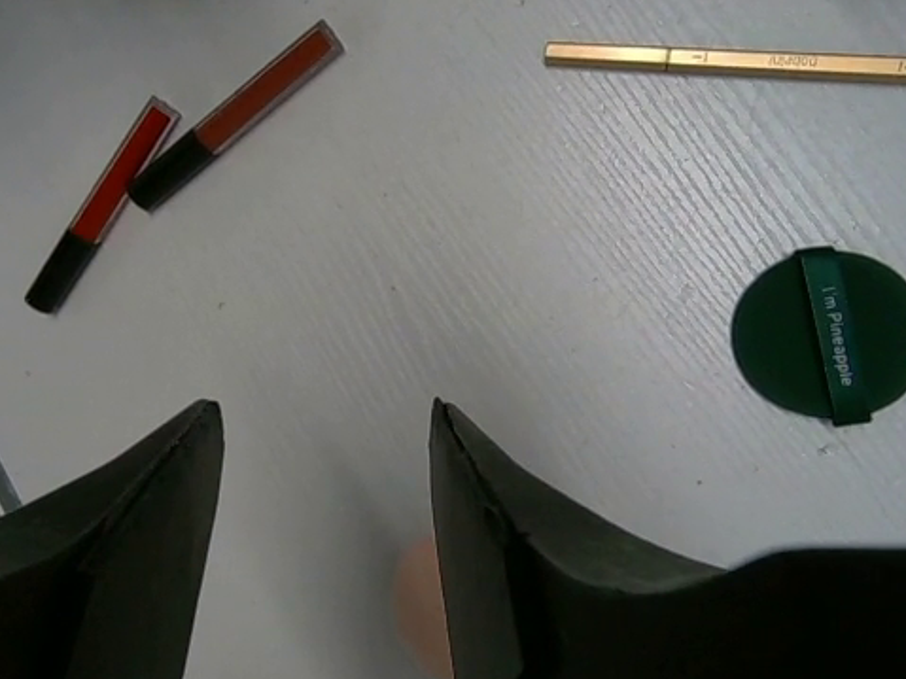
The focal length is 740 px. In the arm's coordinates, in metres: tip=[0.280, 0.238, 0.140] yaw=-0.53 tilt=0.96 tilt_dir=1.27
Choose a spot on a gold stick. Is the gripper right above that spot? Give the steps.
Gold stick: pixel (706, 61)
Spot straight below the gripper: (448, 394)
Offset right in the picture ≈ 0.086 m
Offset up in the picture ≈ 0.110 m
Picture right, in the arm's axes = (cos(yaw), sin(yaw)) = (cos(-0.53), sin(-0.53)) = (0.863, -0.506)
Picture up, in the arm's axes = (-sin(yaw), cos(yaw)) = (0.506, 0.863)
Move = offset right × picture right + offset up × picture up = 0.086 × (0.863, -0.506) + 0.110 × (0.506, 0.863) = (0.130, 0.051) m
New position = tip + move = (0.280, 0.238) + (0.130, 0.051) = (0.410, 0.289) m
Distance to move = √(0.130² + 0.051²) = 0.140 m
Lined up (within 0.02 m)? 0.140 ≥ 0.02, so no
